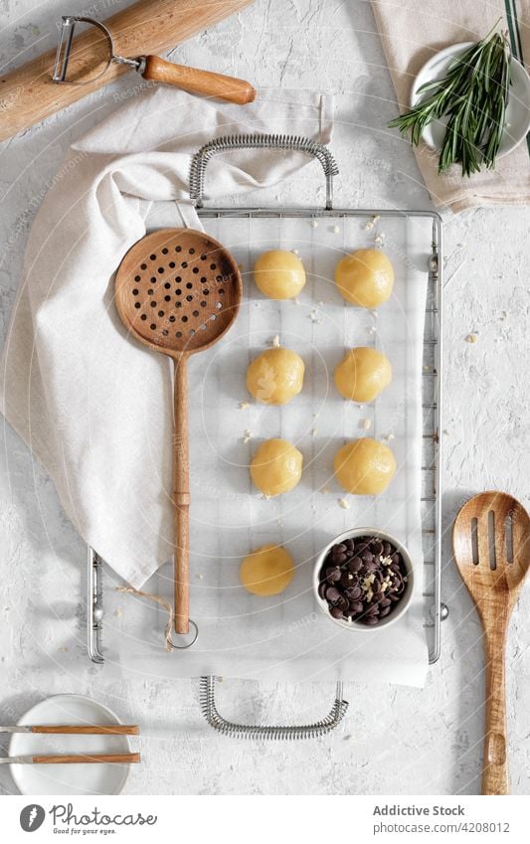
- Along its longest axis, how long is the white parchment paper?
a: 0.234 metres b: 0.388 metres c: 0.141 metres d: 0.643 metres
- b
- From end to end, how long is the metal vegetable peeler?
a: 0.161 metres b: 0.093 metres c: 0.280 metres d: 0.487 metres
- a
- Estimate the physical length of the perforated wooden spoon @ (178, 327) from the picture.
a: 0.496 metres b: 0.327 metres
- b
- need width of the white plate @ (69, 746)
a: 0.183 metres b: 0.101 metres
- b
